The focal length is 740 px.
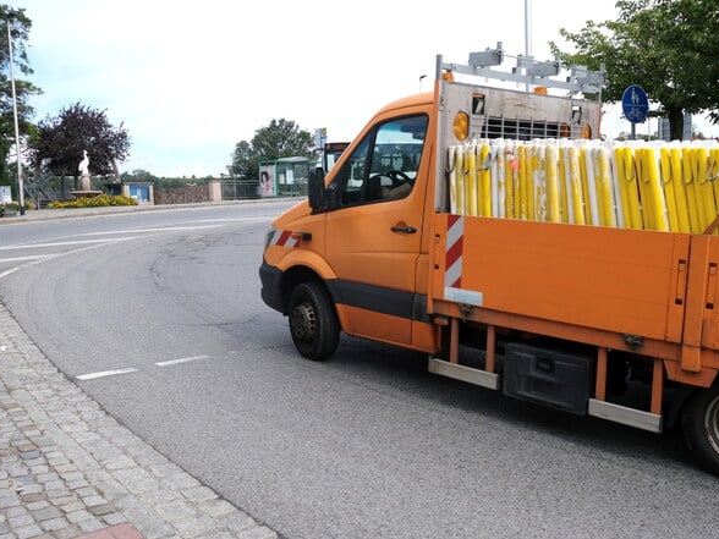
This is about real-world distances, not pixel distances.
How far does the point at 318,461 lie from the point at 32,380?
3327mm

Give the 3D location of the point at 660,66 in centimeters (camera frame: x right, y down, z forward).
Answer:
(924, -622, 2246)

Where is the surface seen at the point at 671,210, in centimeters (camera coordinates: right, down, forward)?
(189, -35, 443)

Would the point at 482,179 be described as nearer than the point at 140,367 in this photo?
Yes

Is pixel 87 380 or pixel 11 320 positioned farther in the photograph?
pixel 11 320

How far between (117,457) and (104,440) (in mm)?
388

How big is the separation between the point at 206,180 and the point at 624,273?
62.6 metres

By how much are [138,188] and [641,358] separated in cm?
4318

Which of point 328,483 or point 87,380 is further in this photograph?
point 87,380

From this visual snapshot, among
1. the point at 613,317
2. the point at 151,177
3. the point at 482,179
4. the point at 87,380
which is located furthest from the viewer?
the point at 151,177

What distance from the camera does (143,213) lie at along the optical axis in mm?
33809

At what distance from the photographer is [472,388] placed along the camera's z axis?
634 centimetres

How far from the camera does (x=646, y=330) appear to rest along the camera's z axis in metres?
4.41

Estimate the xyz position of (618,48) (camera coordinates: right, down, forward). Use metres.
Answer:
(8.56, -7.32, 24.28)

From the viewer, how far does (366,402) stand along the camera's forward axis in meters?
5.91

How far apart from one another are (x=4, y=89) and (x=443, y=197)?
47.4 m

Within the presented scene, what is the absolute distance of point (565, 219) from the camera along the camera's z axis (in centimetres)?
500

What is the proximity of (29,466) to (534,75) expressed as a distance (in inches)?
198

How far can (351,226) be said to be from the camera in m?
6.62

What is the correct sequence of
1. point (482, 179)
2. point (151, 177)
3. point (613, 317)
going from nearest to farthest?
1. point (613, 317)
2. point (482, 179)
3. point (151, 177)

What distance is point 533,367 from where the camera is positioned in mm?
5092

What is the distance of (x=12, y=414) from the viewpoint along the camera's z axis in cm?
565

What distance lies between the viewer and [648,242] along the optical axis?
435 centimetres
